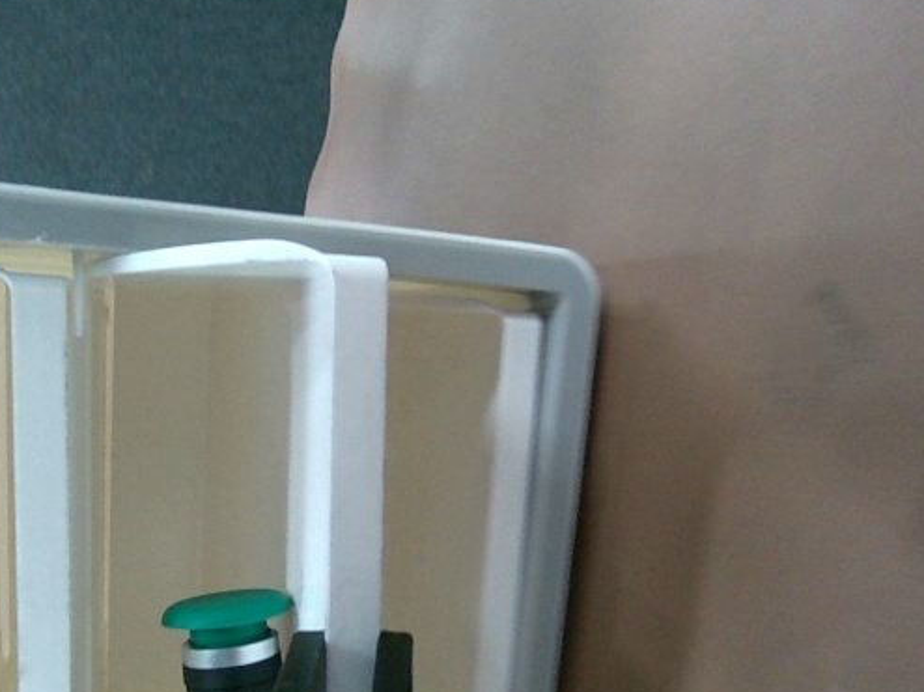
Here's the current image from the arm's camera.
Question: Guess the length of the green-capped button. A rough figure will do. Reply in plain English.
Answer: Roughly 3 centimeters at its longest.

